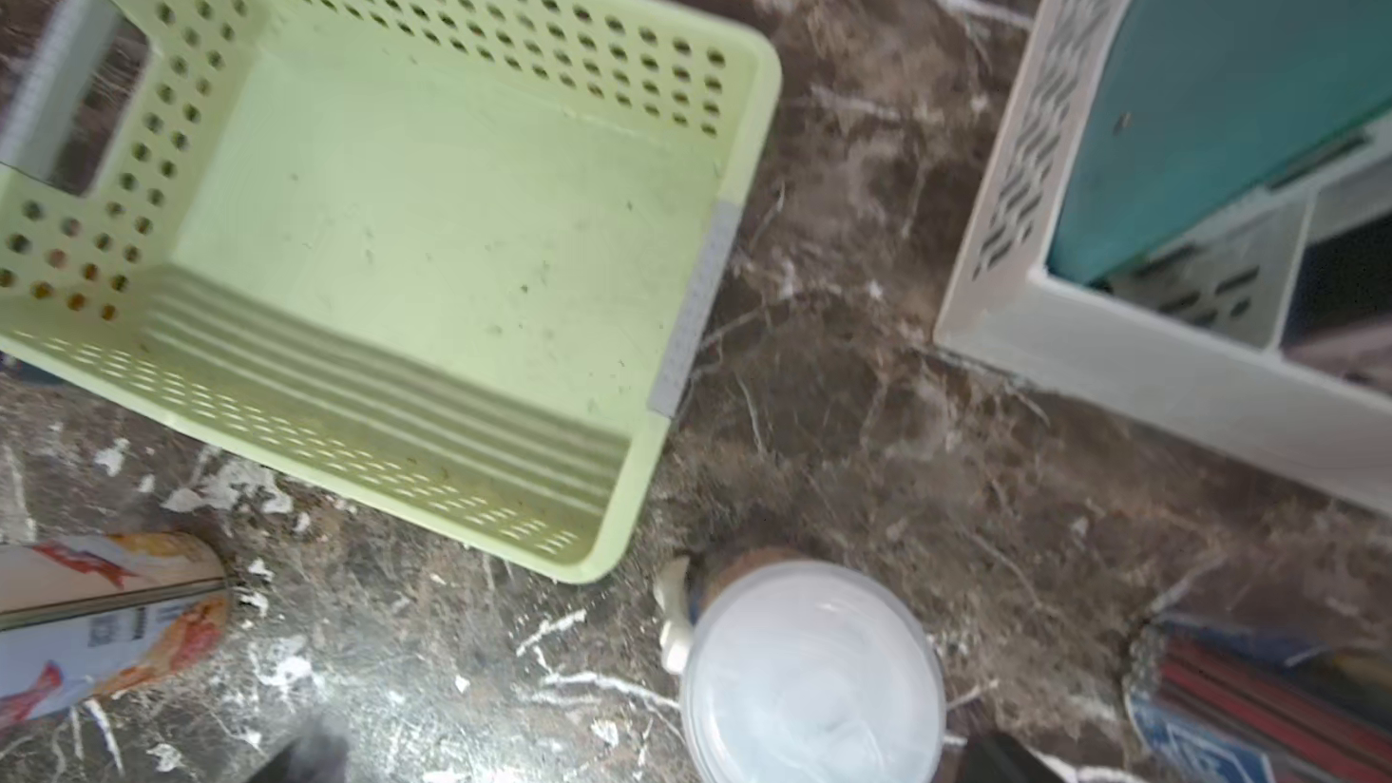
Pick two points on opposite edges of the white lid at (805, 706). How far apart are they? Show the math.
Real size ≈ 6.6 cm
Opposite edges: (681, 706), (943, 706)
Size in the image = 943 - 681 = 262 px
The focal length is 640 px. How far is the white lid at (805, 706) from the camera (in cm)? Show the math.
Distance from the camera = focal length × real size / size in the image = 640 × 6.6 / 262 = 16.1 cm
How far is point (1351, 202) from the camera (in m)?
0.209
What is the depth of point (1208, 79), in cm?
16.3
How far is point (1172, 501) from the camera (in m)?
0.298
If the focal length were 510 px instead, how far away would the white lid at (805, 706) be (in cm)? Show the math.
Distance from the camera = focal length × real size / size in the image = 510 × 6.6 / 262 = 12.8 cm
